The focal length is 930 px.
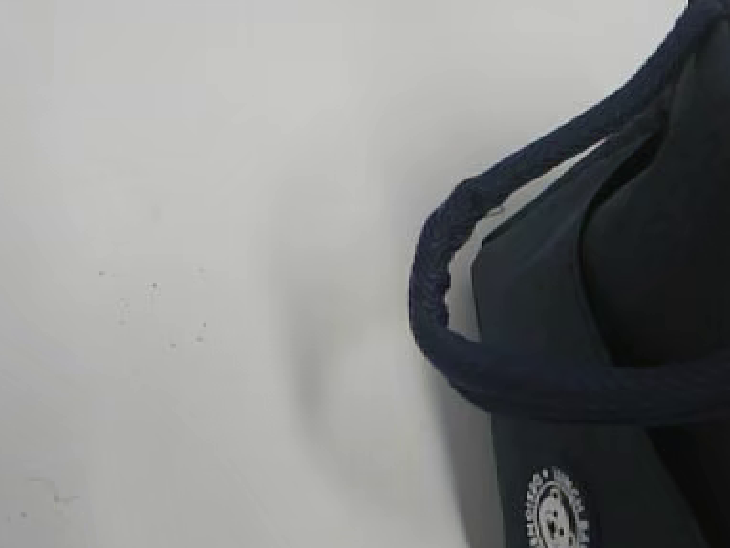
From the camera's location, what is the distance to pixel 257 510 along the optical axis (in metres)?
0.332

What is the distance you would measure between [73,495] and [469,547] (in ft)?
0.447

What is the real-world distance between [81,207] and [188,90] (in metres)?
0.074

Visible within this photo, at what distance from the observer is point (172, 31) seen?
44.0 centimetres

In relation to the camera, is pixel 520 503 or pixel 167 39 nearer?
pixel 520 503

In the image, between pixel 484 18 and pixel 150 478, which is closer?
pixel 150 478

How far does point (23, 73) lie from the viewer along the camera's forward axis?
1.368ft

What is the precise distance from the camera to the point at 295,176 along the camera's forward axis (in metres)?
0.406

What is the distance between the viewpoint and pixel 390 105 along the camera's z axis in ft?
1.422

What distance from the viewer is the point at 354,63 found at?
44.4cm

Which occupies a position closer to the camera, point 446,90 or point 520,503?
point 520,503

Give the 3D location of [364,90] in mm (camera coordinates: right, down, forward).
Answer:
(0, -85, 436)

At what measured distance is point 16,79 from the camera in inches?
16.34

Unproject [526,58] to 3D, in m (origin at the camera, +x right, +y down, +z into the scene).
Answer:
(0.080, -0.107, 0.459)

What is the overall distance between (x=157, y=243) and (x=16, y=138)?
0.248 ft

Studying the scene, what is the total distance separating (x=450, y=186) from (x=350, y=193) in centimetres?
4.5

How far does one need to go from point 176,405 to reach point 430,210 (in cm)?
13.5

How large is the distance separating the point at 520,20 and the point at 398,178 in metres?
0.126

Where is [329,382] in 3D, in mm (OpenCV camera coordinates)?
(-13, 41, 358)

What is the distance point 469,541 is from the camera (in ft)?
1.093

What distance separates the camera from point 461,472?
34.5 cm
